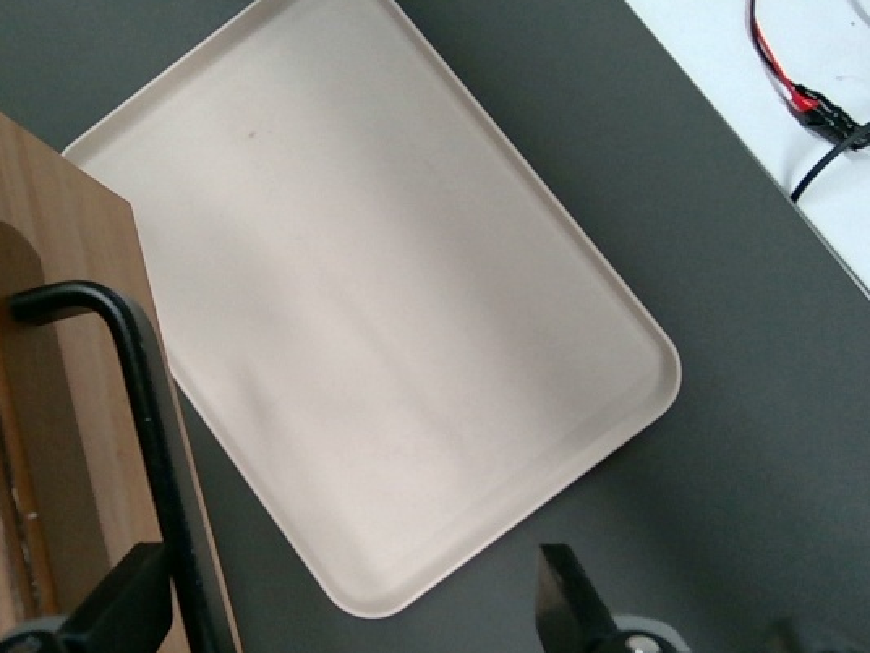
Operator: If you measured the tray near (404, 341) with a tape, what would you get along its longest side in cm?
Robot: 39.6 centimetres.
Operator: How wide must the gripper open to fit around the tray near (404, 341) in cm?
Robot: 27.9 centimetres.
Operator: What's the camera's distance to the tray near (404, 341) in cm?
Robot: 42.2 centimetres.
